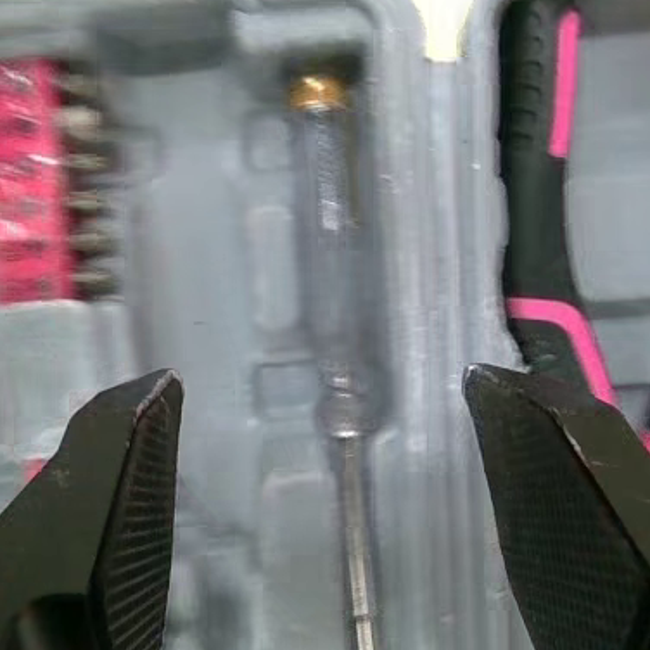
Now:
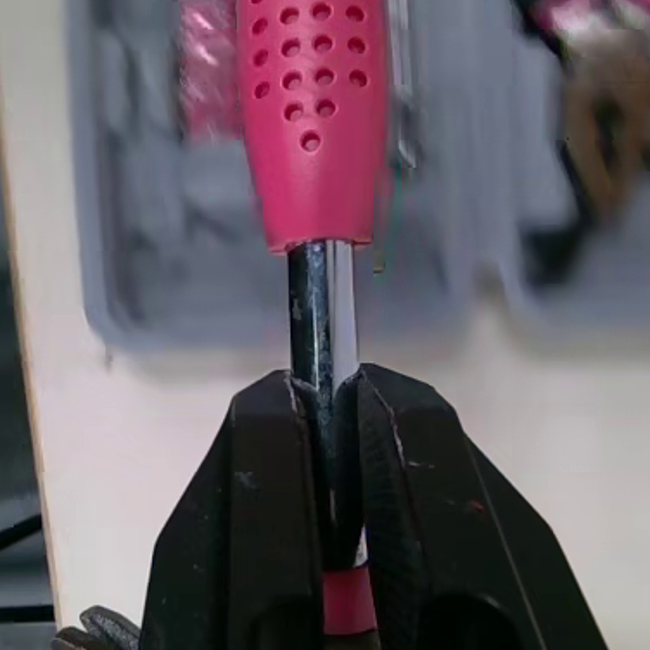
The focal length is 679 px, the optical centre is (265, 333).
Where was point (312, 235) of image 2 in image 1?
moved
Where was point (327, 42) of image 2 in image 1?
moved
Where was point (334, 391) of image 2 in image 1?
on the gripper
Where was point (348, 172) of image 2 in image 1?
moved
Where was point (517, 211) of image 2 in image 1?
out of view
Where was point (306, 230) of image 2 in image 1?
moved
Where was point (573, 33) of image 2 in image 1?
hidden
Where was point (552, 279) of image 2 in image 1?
out of view
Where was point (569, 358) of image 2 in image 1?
out of view
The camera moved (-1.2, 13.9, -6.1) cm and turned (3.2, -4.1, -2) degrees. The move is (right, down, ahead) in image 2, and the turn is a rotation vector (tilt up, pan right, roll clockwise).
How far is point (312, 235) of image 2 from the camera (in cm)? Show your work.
Same point in image 1: it moved, so can't triangulate
Depth ≈ 9.6 cm
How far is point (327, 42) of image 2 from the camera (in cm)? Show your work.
Same point in image 1: it moved, so can't triangulate
Depth ≈ 9.8 cm
